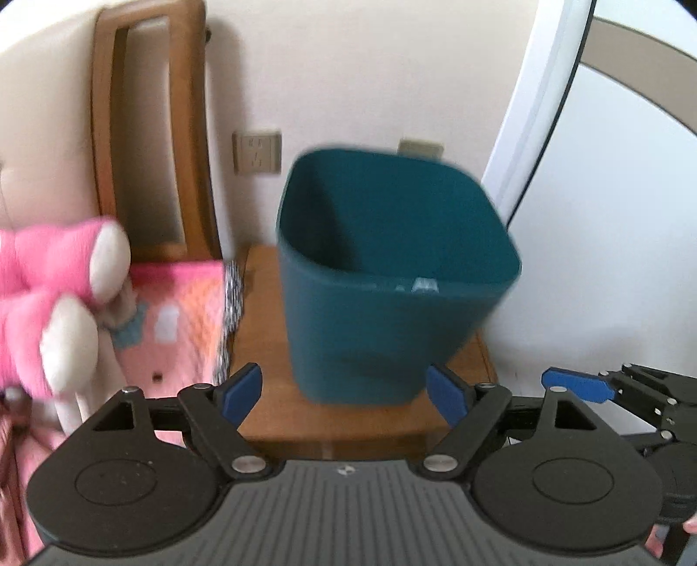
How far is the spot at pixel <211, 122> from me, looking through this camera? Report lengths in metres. 0.44 metres from the camera.
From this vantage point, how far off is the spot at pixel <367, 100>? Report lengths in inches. About 18 inches.
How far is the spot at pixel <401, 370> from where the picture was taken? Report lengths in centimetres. Roughly 35 centimetres from the viewpoint.
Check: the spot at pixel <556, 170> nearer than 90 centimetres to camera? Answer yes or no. Yes.
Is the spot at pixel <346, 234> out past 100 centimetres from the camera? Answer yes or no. No.
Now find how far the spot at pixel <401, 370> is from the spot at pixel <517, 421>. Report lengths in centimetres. Around 28 centimetres, point to point.
